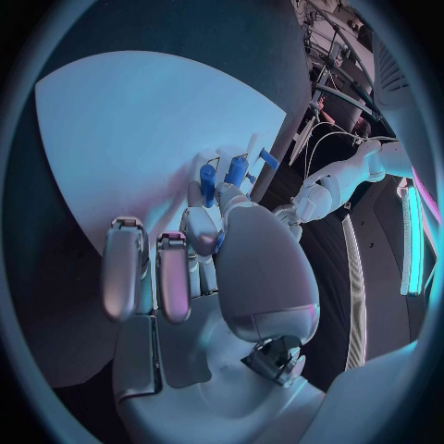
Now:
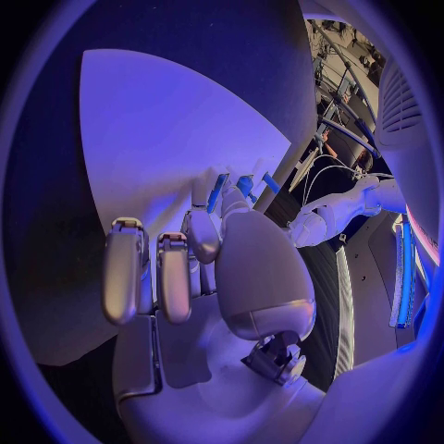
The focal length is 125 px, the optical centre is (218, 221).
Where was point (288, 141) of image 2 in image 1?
[283, 112]
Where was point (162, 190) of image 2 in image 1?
[147, 190]
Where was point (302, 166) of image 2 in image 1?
[300, 137]
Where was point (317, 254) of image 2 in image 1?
[324, 226]
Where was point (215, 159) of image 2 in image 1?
[201, 144]
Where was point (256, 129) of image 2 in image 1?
[245, 102]
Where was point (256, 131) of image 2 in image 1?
[245, 105]
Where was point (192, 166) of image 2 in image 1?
[176, 157]
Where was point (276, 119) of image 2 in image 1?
[266, 90]
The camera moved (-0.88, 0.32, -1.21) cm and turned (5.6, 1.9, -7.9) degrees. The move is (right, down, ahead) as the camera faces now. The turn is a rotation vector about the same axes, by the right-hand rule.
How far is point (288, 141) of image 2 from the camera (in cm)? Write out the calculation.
Same point in image 1: (283, 112)
Lens distortion: too large to triangulate
Depth ≈ 26.2 cm
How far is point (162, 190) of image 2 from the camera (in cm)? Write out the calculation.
Same point in image 1: (147, 190)
Lens distortion: too large to triangulate
Depth ≈ 10.4 cm
